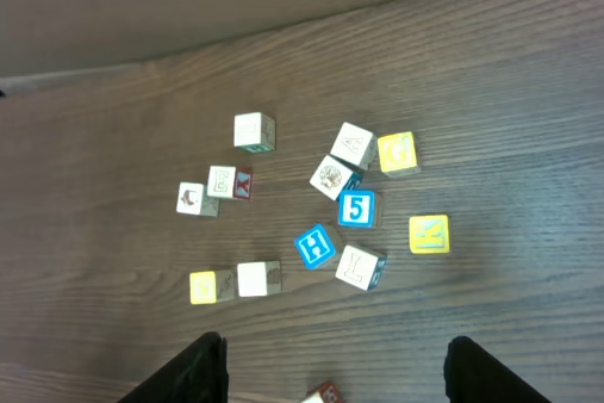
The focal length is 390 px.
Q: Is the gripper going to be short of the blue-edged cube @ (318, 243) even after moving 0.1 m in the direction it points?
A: Yes
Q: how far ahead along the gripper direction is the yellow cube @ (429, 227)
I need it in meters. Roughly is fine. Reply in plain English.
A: 0.20 m ahead.
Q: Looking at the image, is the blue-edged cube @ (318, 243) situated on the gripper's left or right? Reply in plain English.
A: Left, as far as I can tell.
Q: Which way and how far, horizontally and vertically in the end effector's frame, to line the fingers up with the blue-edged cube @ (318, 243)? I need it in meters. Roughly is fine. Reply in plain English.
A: Move 0.02 m to the left and 0.09 m down.
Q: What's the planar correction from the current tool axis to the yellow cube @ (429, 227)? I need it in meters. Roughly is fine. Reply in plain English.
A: Aligning the claw with the yellow cube @ (429, 227) in the gripper's own frame takes 0.06 m to the right and 0.07 m down.
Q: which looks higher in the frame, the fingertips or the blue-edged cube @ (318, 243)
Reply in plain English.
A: The blue-edged cube @ (318, 243) is higher in the frame.
